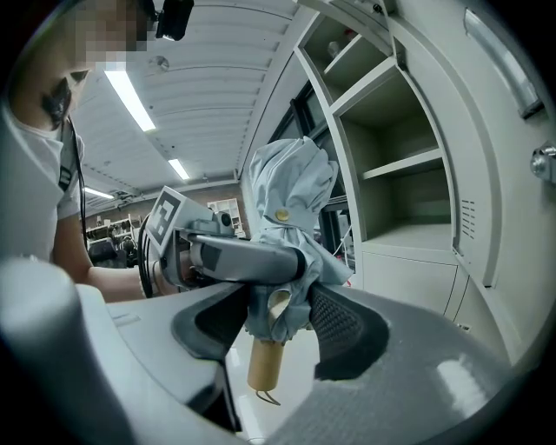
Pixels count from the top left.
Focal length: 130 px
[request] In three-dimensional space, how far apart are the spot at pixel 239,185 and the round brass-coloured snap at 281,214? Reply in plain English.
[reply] The distance separating the spot at pixel 239,185 and the round brass-coloured snap at 281,214 is roughly 469.4cm.
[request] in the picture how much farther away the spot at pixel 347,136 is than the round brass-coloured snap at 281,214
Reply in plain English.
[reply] The offset in depth of the spot at pixel 347,136 relative to the round brass-coloured snap at 281,214 is 28.3cm.
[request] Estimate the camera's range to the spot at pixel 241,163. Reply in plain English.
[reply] The spot at pixel 241,163 is at a depth of 365.9cm.
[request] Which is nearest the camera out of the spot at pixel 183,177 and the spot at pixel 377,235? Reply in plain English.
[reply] In the depth comparison of the spot at pixel 183,177 and the spot at pixel 377,235, the closer one is the spot at pixel 377,235.
